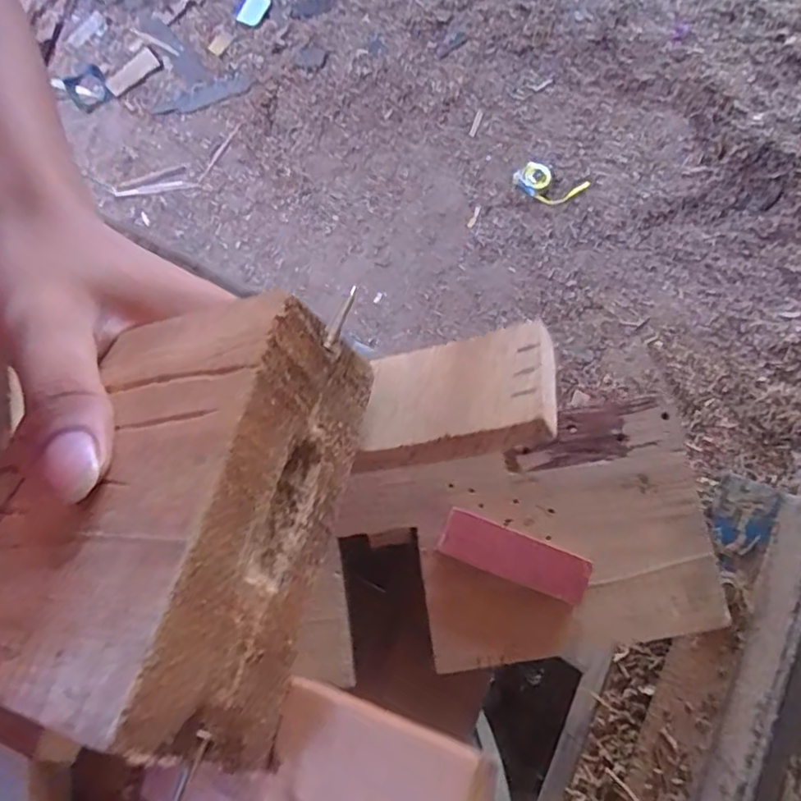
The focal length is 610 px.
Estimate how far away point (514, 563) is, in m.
0.289
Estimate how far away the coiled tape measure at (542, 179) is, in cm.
134.2
